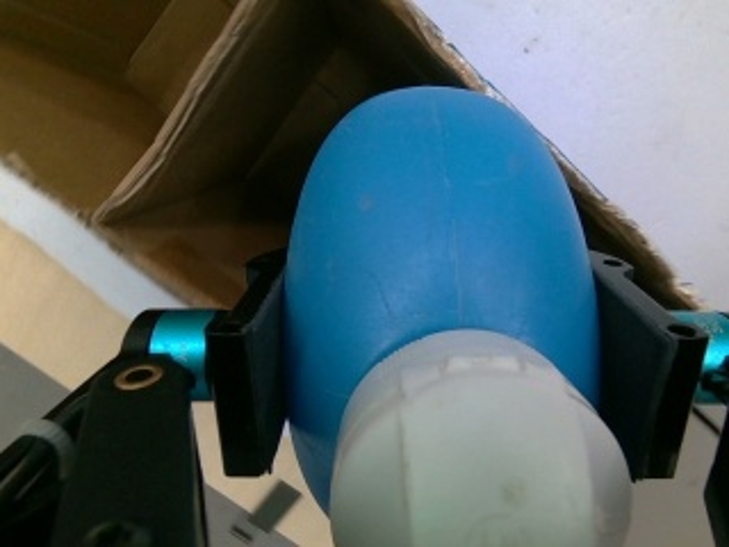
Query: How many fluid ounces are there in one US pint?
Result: 16 fluid ounces
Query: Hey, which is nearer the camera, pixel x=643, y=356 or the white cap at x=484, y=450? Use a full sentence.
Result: Of pixel x=643, y=356 and the white cap at x=484, y=450, the lower depth value goes to the white cap at x=484, y=450.
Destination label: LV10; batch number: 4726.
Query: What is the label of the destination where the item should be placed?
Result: LV10
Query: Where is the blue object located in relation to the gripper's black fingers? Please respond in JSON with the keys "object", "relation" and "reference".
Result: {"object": "blue object", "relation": "between", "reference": "black gripper fingers"}
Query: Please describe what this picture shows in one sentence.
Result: A gripper with black fingers holds a smooth blue object with a whitish cap above an open cardboard box that has a divider inside.
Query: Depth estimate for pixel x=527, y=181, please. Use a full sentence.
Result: The range from the camera to pixel x=527, y=181 is 8.9 centimeters.
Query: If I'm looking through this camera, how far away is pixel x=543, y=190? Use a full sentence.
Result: Pixel x=543, y=190 has a depth from the camera of 8.9 centimeters.
